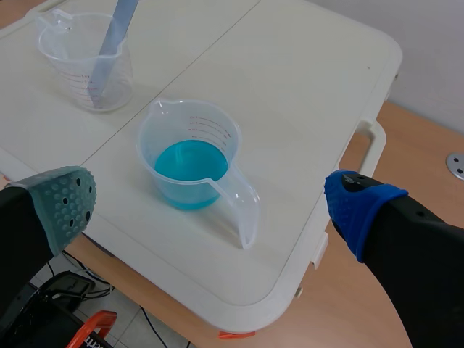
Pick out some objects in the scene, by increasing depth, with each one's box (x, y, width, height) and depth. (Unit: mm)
- clear plastic measuring cup: [137, 99, 123, 150], 289 mm
- translucent plastic spatula: [88, 0, 50, 107], 306 mm
- blue liquid: [154, 140, 74, 41], 324 mm
- clear plastic measuring cup: [36, 9, 97, 102], 341 mm

